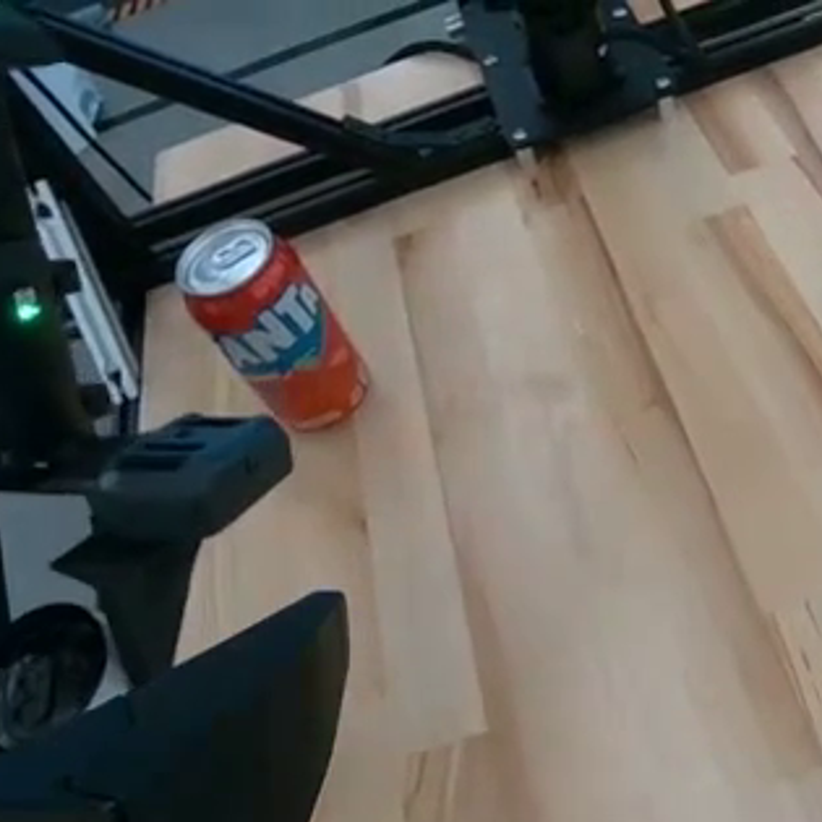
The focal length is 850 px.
### How wide does the can at [259, 304] measure in centimetres?
Roughly 5.9 centimeters.

### How long is the can at [259, 304] in reality in centimetres?
Roughly 12.7 centimeters.

